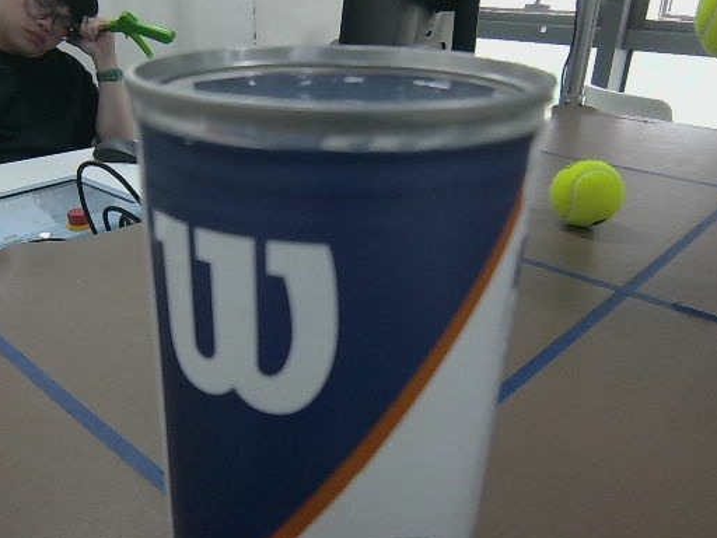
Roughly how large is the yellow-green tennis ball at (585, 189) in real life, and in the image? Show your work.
Physical span ≈ 6.3 cm
Endpoints: (572, 163), (601, 221)
Span in pixels = sqrt((601 - 572)^2 + (221 - 163)^2) = 65 px
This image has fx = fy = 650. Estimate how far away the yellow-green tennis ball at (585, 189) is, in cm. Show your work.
Depth = focal length * physical span / span in pixels = 650 * 6.3 / 65 = 63.0 cm
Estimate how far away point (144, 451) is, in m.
0.342
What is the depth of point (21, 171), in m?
1.136
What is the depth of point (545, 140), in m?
1.006
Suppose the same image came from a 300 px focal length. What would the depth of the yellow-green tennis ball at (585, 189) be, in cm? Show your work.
Depth = focal length * physical span / span in pixels = 300 * 6.3 / 65 = 29.1 cm
